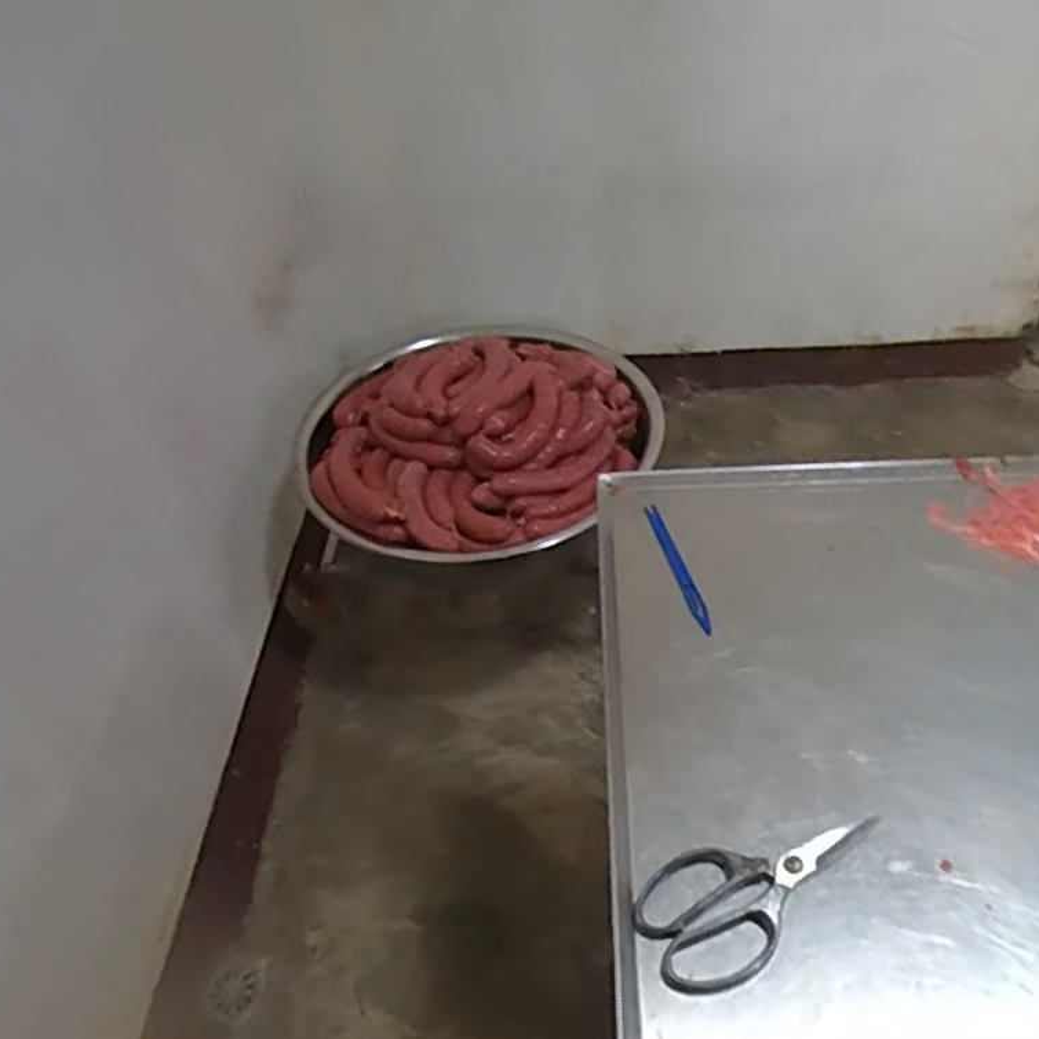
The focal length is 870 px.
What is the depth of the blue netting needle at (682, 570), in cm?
90.2
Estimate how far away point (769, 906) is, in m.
0.655
